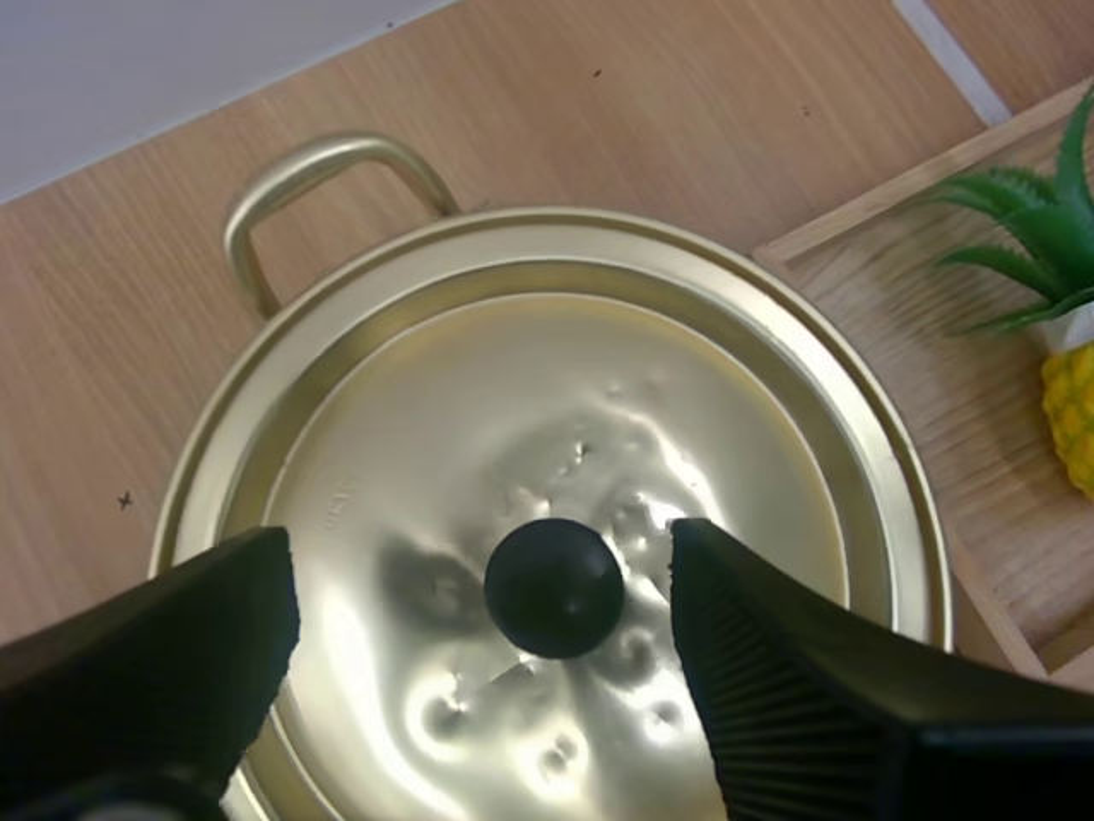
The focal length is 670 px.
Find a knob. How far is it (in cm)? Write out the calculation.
Position in the image: (551, 587)
Endpoints: (514, 529), (594, 649)
Apparent span = sqrt((594 - 514)**2 + (649 - 529)**2) = 144 px
Actual span ~ 2.7 cm
Distance from the camera = focal length * actual span / apparent span = 670 * 2.7 / 144 = 12.6 cm
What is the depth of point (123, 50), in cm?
24.6
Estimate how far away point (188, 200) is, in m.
0.236
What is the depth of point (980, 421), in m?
0.223
